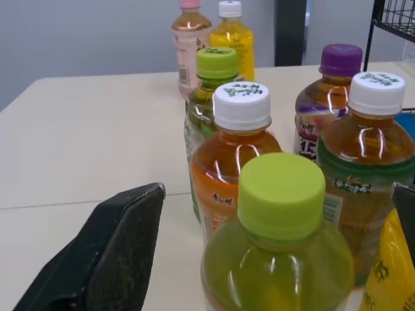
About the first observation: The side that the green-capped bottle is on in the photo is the right.
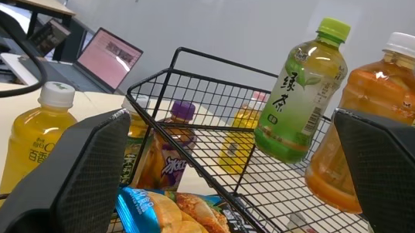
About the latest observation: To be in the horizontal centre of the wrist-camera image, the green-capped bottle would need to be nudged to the left.
